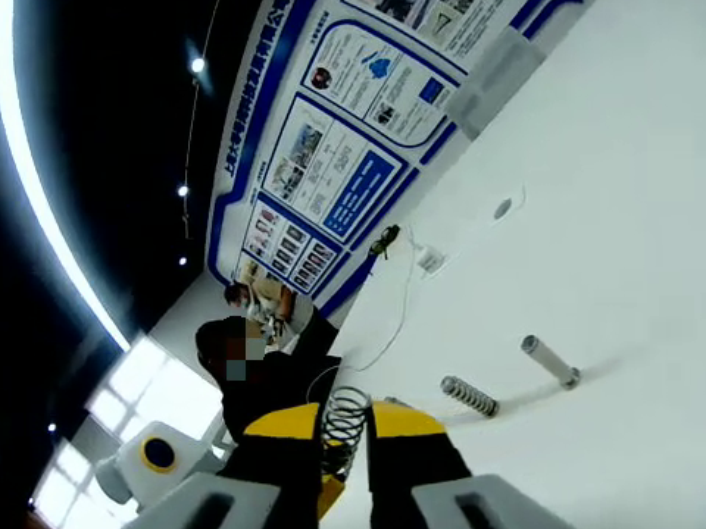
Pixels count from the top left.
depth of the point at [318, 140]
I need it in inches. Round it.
Estimated at 96 in.
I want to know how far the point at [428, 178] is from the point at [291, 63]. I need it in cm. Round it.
It's about 143 cm.
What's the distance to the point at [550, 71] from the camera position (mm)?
Close to 549 mm.
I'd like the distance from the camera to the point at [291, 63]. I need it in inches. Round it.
Maybe 79 in.
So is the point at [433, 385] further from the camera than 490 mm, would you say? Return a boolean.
false
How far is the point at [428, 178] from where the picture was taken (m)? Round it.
I'd estimate 2.33 m.
